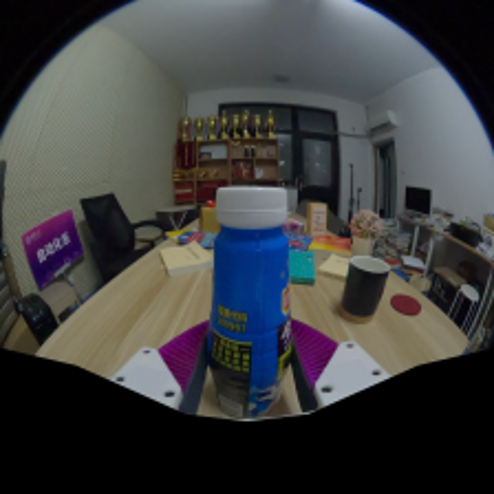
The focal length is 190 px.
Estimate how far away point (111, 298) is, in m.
0.352
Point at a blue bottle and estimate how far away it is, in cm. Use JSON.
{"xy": [250, 309], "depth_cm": 10.3}
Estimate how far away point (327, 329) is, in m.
0.287
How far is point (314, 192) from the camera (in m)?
3.540
